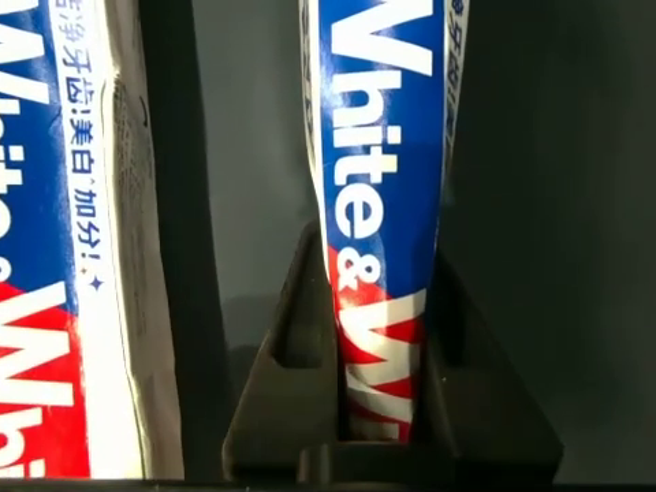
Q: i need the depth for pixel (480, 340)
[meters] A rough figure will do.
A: 0.08 m
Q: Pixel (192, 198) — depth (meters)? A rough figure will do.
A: 0.15 m
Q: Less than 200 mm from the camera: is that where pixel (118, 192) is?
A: yes
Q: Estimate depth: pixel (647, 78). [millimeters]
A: 185 mm
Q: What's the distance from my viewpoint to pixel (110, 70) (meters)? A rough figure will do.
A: 0.10 m
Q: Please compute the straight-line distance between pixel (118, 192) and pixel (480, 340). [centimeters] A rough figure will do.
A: 8 cm
